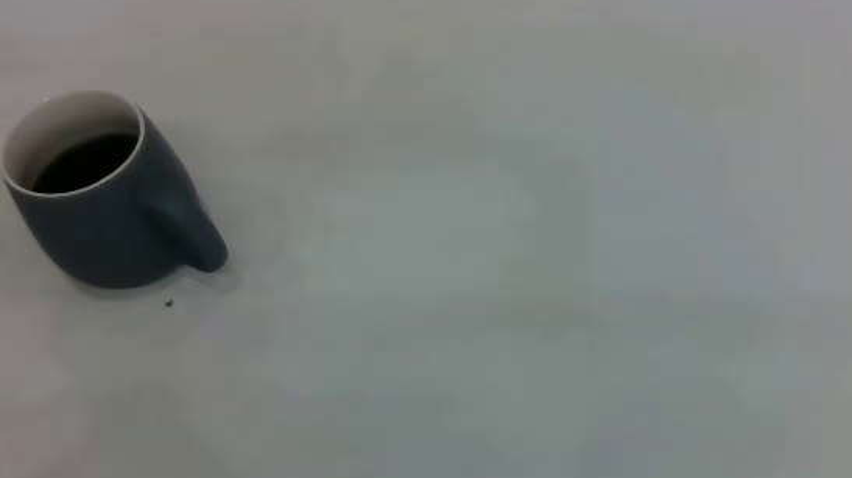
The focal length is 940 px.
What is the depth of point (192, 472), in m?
0.47
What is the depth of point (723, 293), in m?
0.51
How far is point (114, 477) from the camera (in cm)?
46.5
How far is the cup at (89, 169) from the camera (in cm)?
47.7
